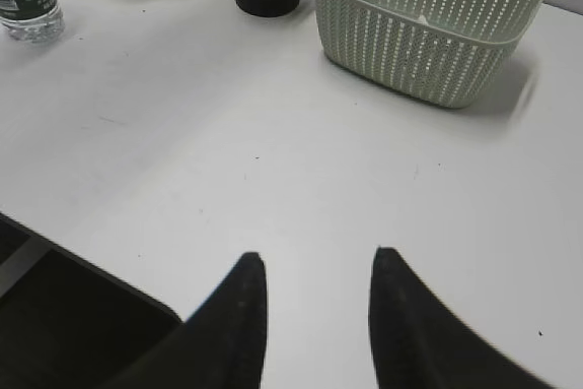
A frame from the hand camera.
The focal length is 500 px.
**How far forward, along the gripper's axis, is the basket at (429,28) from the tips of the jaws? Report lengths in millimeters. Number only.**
343

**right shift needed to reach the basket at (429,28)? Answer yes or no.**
Yes.

